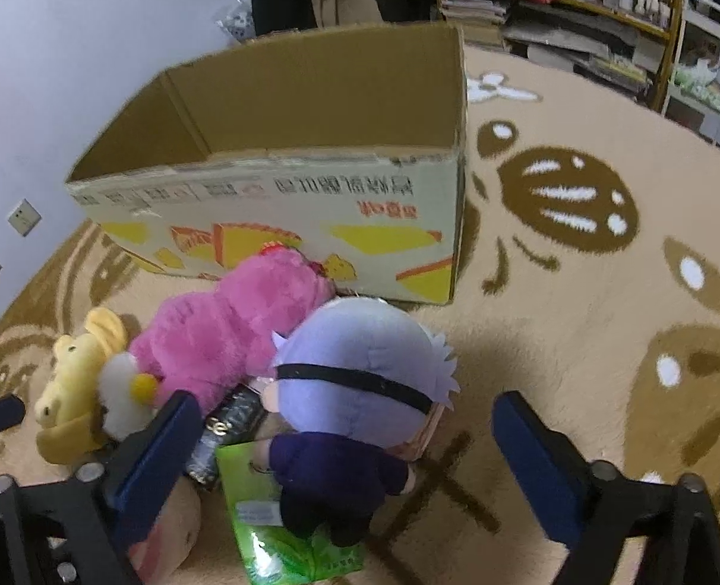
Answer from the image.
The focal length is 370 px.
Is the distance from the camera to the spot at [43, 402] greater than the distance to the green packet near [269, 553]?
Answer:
Yep
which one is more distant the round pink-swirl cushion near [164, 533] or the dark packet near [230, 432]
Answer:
The dark packet
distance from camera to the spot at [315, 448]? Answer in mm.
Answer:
129 mm
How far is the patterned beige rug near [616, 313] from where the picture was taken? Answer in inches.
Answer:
7.4 in
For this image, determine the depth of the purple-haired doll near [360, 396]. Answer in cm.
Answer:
12.8 cm
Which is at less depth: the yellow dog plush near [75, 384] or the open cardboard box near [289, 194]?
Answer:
The open cardboard box
